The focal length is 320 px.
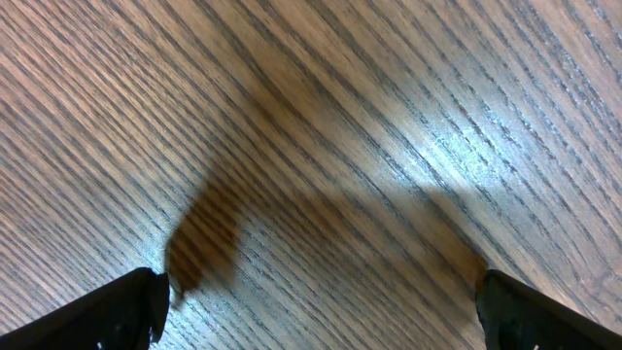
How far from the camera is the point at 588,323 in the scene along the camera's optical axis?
6.3 cm

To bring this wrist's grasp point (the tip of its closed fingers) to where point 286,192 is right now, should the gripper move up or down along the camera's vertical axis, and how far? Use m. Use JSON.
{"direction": "up", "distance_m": 0.029}

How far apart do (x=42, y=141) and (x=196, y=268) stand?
60 millimetres

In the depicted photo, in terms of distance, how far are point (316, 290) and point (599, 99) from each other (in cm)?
9.7

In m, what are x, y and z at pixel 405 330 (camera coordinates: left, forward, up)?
(-0.030, 0.103, -0.050)

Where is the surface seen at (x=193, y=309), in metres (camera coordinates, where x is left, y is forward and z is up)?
(0.040, 0.105, -0.045)

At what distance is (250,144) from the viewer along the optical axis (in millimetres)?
92

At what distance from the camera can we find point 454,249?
9.6 centimetres

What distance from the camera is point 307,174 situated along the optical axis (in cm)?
9.3

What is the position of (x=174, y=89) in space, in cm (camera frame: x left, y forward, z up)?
(3.9, 8.9, 2.4)

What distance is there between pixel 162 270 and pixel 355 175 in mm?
69

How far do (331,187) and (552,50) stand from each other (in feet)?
0.228

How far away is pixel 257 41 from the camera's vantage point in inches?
3.37

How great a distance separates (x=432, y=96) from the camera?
3.41 inches

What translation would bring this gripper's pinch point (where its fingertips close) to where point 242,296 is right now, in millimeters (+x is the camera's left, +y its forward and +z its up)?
(22, 7, -5)

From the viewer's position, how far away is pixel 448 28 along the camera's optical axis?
0.083 m

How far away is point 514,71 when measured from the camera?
0.084 m

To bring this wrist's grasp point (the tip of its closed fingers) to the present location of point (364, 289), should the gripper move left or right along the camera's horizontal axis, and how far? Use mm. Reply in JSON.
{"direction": "right", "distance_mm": 18}

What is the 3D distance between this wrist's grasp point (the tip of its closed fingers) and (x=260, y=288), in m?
0.017

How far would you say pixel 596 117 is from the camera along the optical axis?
0.282ft

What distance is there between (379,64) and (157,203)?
0.254 ft

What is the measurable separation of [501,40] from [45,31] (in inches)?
4.92
